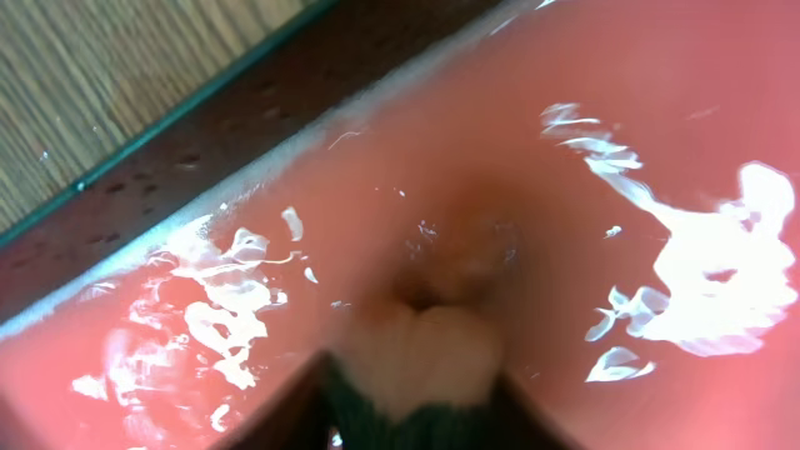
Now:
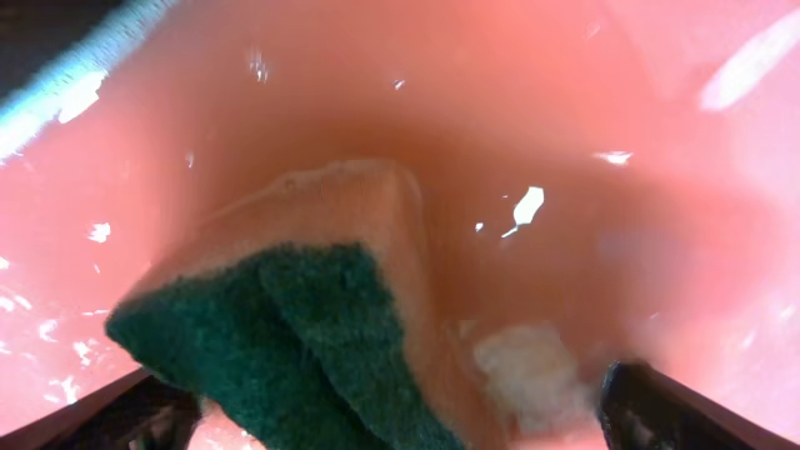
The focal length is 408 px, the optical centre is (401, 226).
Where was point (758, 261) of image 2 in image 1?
out of view
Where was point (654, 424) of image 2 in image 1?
on the gripper
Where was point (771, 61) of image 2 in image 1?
out of view
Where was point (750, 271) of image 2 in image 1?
out of view
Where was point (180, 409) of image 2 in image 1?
on the gripper
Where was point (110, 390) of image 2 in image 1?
on the gripper
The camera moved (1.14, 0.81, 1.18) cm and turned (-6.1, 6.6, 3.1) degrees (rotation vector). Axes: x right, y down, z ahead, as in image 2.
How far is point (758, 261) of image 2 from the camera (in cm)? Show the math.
In image 1: out of view, so can't triangulate
Depth by eye ≈ 8.1 cm
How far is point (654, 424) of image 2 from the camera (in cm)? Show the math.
In image 1: it moves with the camera, so can't triangulate
Depth by eye ≈ 7.5 cm
